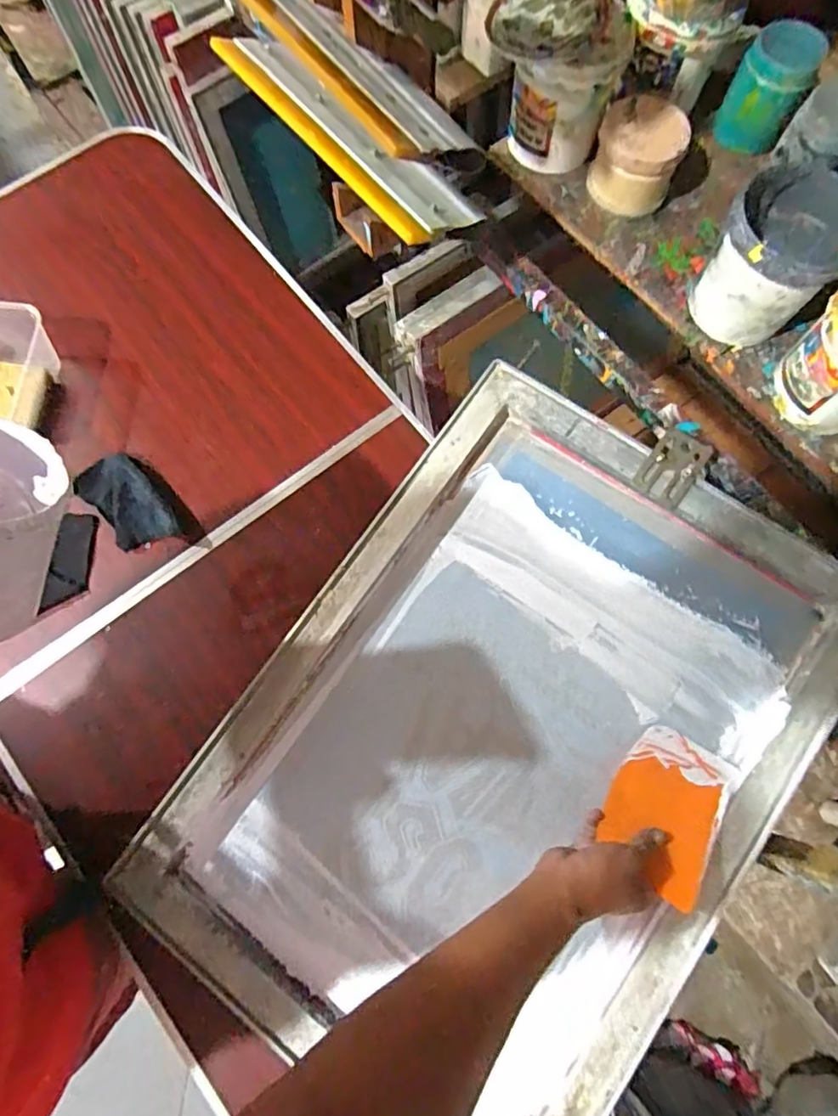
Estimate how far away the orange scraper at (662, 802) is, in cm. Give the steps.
Edge pixels: (704, 750), (661, 899)
Real size ≈ 14.4 cm
Size in pixels = sqrt((704 - 661)^2 + (899 - 750)^2) = 155 px
Focal length ≈ 570 px
Depth = focal length * real size / size in pixels = 570 * 14.4 / 155 = 53.0 cm
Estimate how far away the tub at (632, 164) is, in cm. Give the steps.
Edge pixels: (661, 97), (608, 212)
Real size ≈ 14.8 cm
Size in pixels = sqrt((661 - 608)^2 + (212 - 97)^2) = 127 px
Depth = focal length * real size / size in pixels = 570 * 14.8 / 127 = 66.4 cm
